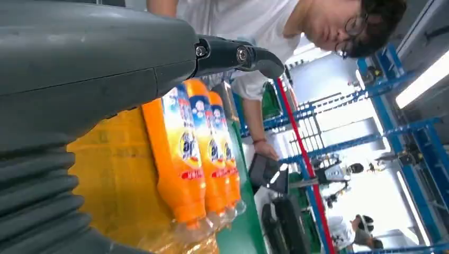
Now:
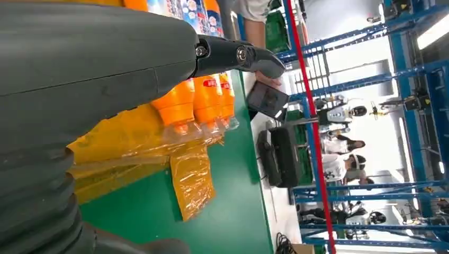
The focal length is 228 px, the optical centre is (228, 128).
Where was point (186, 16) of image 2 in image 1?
[195, 117]
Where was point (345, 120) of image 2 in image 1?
[344, 179]
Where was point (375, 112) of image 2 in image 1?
[372, 169]
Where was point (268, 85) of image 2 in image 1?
[267, 157]
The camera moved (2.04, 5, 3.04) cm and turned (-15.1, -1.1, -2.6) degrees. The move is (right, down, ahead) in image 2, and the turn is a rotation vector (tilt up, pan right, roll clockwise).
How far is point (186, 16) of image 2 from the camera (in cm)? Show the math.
Same point in image 1: (195, 117)
Lens distortion: small
With the camera's turn undone = (195, 117) rotated by (15.1, 1.1, 2.6) degrees = (200, 53)
Shift in y = 53 − 16 = 37 px
Pixels from centre = 53 − 128 = -75 px
Depth = (focal length × move down − pixels from centre × move ahead) ÷ shift = (228 × 5 − (-75) × 3.04) ÷ 37 = (1140 − (-228)) ÷ 37 = 1368 ÷ 37 = 37.0 cm
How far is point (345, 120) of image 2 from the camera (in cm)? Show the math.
Same point in image 1: (344, 179)
Lens distortion: small
With the camera's turn undone = (344, 179) rotated by (15.1, 1.1, 2.6) degrees = (345, 123)
Shift in y = 123 − 120 = 3 px, too small to triangulate
Estimated depth ≈ 315.3 cm
